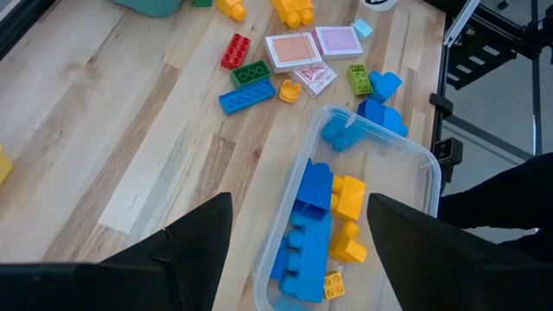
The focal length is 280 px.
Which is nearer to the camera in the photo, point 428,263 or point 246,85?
point 428,263

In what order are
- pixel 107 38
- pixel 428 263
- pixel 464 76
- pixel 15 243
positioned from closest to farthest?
pixel 428 263, pixel 15 243, pixel 107 38, pixel 464 76

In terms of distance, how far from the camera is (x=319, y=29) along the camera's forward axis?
555 millimetres

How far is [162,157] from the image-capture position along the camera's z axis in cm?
42.0

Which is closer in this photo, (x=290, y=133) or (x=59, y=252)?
(x=59, y=252)

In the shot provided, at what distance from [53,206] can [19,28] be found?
0.28 m

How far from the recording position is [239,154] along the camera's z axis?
454 millimetres

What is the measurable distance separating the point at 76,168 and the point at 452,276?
0.45 m

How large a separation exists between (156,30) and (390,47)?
48.0 centimetres

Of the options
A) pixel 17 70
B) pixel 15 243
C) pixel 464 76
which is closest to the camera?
pixel 15 243

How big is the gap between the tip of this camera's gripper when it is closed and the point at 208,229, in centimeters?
4.3

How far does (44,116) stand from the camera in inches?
15.45

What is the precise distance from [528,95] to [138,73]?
2.62 metres

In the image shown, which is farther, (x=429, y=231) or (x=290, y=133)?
(x=290, y=133)

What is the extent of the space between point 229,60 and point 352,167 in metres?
0.28

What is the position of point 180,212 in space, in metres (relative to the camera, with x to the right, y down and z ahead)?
(-0.142, 0.079, 0.404)

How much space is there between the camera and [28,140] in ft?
1.24

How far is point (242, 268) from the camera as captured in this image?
405 millimetres

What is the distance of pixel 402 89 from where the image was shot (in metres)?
0.59

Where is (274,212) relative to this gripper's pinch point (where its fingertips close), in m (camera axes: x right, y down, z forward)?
(-0.016, 0.067, 0.332)

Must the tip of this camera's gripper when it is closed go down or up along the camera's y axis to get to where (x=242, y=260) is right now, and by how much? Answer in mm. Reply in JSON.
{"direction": "down", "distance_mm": 130}

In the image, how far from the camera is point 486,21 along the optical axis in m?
0.72

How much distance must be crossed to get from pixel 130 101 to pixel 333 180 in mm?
345

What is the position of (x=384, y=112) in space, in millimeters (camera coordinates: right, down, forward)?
(196, -84, 518)

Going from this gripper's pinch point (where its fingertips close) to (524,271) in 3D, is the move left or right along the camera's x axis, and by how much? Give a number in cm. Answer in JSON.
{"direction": "right", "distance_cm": 3.1}

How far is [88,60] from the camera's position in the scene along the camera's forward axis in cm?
43.2

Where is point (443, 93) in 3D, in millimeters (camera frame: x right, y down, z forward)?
(370, -144, 621)
